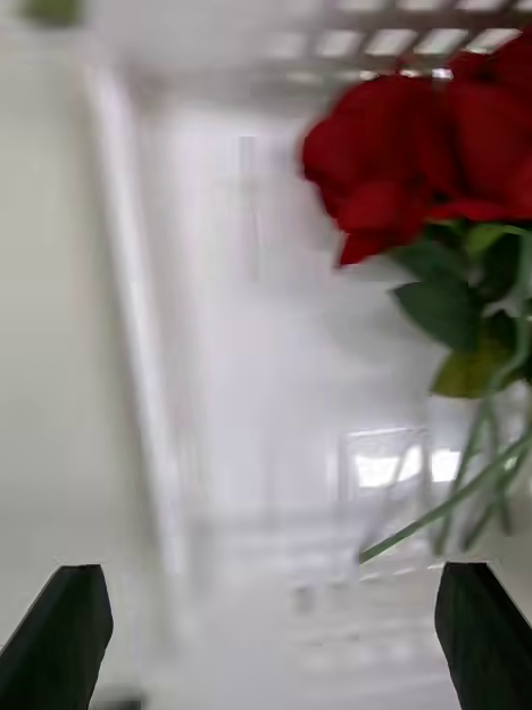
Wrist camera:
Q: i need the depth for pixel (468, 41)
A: Approximately 20.5 cm.
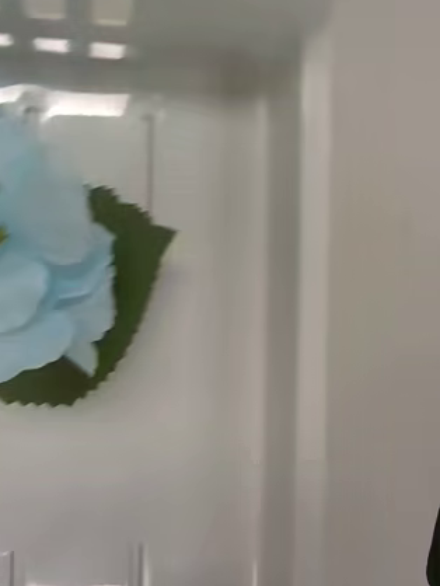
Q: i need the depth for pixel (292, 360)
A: Approximately 22.7 cm.
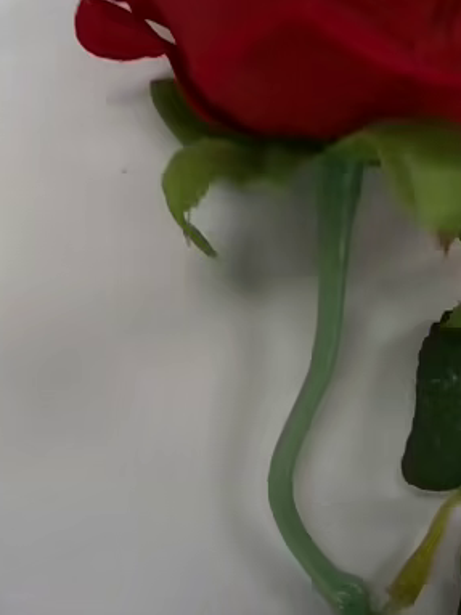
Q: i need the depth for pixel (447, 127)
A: Approximately 7.5 cm.
